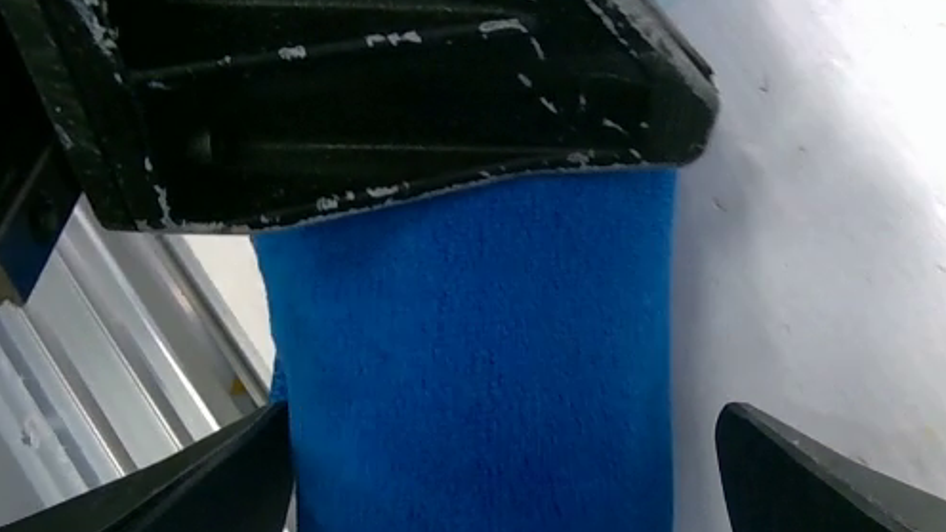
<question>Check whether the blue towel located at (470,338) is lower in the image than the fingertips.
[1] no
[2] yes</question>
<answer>1</answer>
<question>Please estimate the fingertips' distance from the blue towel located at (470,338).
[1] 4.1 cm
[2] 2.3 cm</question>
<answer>1</answer>
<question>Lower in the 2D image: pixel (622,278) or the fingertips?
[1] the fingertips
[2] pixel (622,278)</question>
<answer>1</answer>
